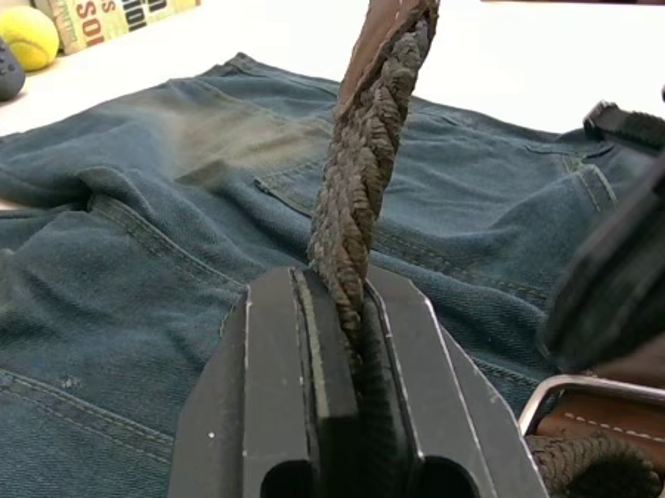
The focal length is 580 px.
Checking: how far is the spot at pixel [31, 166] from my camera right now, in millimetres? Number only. 376
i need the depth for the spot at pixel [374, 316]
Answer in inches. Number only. 2.9
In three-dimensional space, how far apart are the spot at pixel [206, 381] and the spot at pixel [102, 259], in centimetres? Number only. 23.7
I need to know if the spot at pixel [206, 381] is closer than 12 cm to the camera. Yes.
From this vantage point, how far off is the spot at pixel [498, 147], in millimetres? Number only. 383
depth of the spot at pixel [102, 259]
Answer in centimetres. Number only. 27.9
